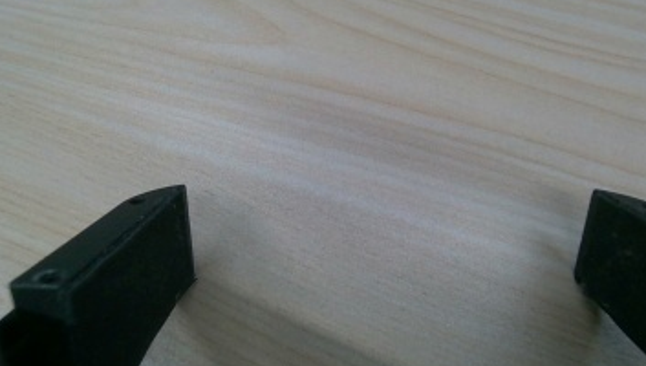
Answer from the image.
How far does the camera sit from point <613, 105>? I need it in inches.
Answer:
4.6 in
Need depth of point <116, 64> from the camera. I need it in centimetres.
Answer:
13.2 cm
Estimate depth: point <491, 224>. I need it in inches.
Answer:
4.1 in
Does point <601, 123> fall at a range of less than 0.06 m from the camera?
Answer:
nope
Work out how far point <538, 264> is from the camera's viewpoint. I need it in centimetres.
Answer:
10.0 cm
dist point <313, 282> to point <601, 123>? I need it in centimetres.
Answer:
9.7 cm
